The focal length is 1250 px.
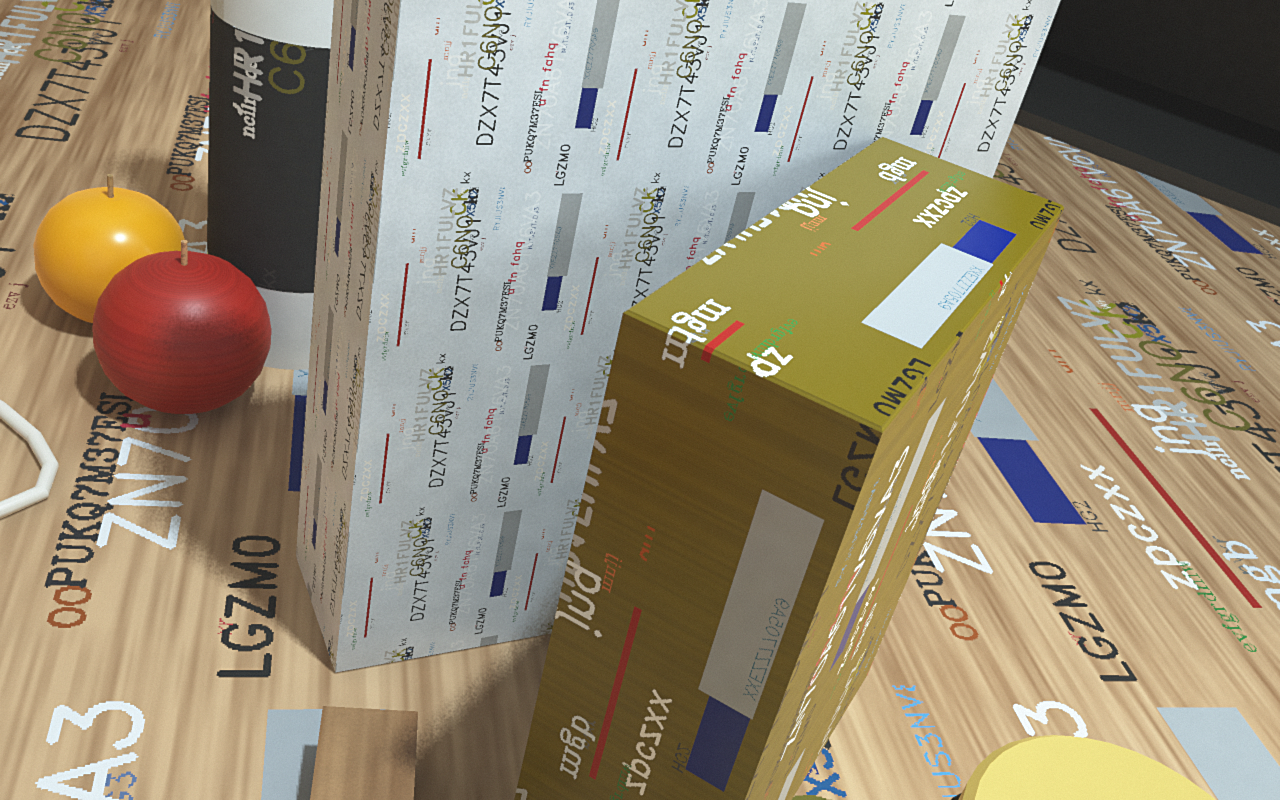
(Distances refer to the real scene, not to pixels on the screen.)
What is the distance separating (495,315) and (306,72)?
18.5 centimetres

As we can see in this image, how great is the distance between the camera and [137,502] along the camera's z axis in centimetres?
47.1

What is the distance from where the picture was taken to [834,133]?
0.378 meters

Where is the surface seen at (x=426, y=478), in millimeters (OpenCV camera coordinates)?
(-66, 24, 388)

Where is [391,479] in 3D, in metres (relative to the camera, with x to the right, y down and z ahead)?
(-0.076, 0.024, 0.382)

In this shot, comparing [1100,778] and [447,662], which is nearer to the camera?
[1100,778]

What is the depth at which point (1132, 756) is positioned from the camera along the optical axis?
0.270 metres

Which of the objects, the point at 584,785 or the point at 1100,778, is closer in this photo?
the point at 1100,778

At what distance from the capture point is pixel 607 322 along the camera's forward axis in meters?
0.383

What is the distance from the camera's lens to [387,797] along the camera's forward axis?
35.7cm

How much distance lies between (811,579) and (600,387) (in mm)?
148

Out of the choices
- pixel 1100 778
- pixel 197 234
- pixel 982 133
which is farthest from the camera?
pixel 197 234

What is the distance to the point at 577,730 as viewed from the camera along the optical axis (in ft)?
1.049

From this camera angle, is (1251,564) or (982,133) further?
(1251,564)

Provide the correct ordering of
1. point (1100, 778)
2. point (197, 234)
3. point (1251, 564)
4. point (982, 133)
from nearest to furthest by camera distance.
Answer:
1. point (1100, 778)
2. point (982, 133)
3. point (1251, 564)
4. point (197, 234)

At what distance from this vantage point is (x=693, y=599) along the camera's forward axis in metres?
0.282

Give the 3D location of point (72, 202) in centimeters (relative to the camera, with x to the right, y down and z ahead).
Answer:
(-24.4, -8.5, 53.7)

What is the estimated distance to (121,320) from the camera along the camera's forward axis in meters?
0.483

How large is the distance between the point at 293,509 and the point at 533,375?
0.154 m

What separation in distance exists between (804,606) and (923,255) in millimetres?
100

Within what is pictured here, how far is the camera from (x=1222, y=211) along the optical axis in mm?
1012

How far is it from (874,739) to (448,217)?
243 millimetres

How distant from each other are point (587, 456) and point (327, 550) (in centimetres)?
9.2
